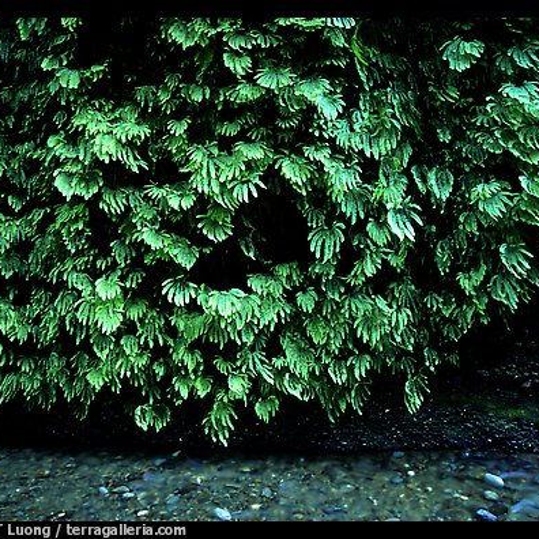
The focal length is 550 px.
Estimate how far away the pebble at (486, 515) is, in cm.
275.3
